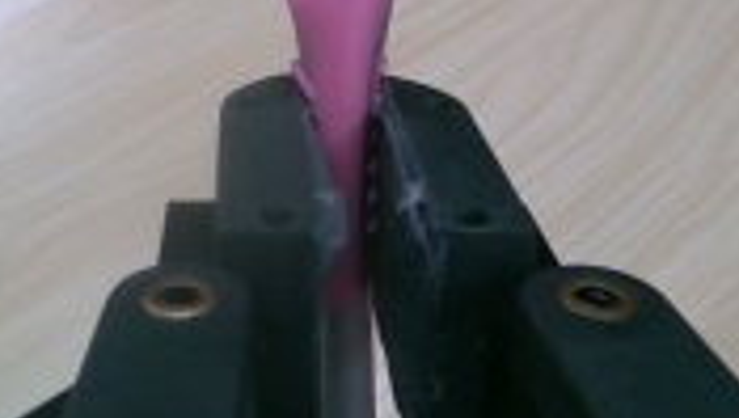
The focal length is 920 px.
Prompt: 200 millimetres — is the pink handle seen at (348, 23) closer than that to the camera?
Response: Yes

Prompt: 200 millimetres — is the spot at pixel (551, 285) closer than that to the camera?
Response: Yes

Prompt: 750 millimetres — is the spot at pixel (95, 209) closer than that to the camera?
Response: Yes

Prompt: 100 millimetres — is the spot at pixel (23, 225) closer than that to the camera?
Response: No

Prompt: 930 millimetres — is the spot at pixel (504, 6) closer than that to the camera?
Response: Yes

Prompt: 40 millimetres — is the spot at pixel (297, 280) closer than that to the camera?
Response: No

